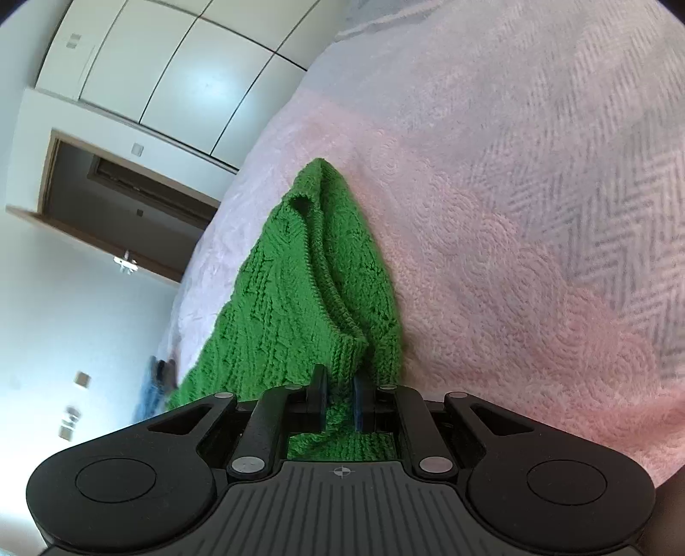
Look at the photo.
depth reading for point (79,221) = 2.08 m.
depth reading for point (91,170) = 2.01 m.
depth reading for point (186,192) = 1.90 m.
depth reading for point (483,540) = 0.04 m.
